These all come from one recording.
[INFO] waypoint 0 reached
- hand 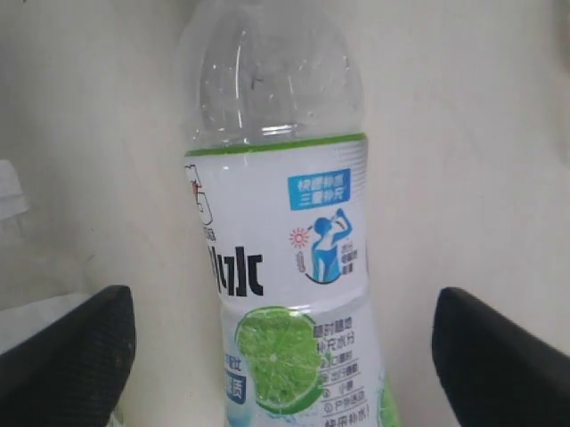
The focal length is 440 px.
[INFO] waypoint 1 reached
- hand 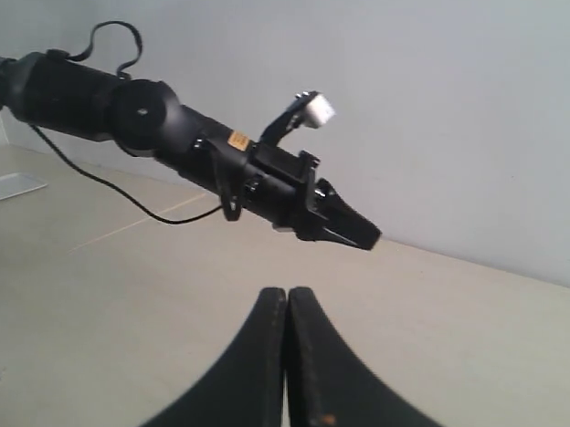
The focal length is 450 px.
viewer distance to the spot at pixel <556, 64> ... 58.5 centimeters
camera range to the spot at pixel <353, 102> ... 77.5 centimeters
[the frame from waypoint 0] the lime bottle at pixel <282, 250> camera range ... 13.7 centimeters
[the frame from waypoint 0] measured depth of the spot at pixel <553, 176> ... 25.7 centimeters
